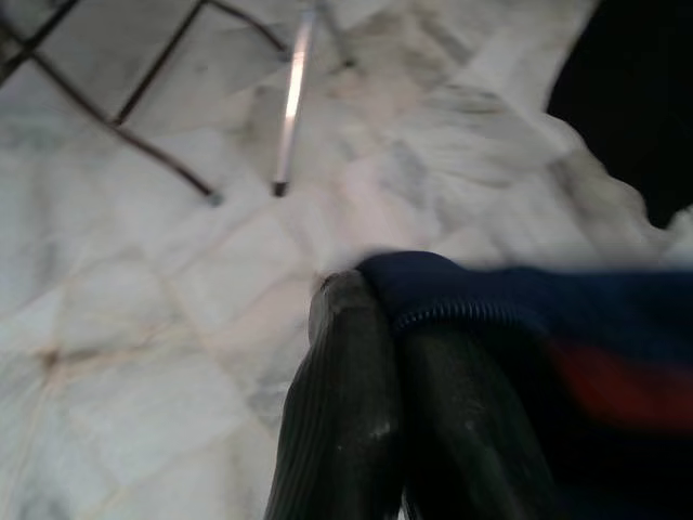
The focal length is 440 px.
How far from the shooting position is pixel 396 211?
2.894ft

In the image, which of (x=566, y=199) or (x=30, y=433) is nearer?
(x=30, y=433)

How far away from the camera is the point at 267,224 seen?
2.785 ft

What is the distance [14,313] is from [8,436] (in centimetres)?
20.8

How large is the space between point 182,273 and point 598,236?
82.7 cm

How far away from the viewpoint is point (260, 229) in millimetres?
844

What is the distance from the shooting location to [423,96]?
102.0 centimetres

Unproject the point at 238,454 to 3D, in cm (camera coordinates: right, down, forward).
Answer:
(-17.8, 31.2, 69.6)

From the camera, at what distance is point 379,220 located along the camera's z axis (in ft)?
2.861

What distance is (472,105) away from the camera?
1020 mm

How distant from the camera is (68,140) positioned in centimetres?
87.3

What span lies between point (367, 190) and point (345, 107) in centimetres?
22.5

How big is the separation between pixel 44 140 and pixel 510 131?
98.8 cm

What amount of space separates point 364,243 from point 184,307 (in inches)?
13.87

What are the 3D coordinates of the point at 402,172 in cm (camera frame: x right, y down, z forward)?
(11.1, -18.4, 92.3)

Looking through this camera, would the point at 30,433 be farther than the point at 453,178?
No

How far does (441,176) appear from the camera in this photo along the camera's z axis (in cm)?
92.5

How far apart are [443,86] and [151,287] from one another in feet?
2.589

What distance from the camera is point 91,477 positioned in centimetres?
66.3

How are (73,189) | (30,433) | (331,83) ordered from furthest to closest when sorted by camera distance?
1. (331,83)
2. (73,189)
3. (30,433)

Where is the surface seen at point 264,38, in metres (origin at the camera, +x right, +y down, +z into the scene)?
(-0.204, -0.532, 1.042)

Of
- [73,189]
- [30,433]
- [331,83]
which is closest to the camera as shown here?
[30,433]

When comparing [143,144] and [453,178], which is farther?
[453,178]
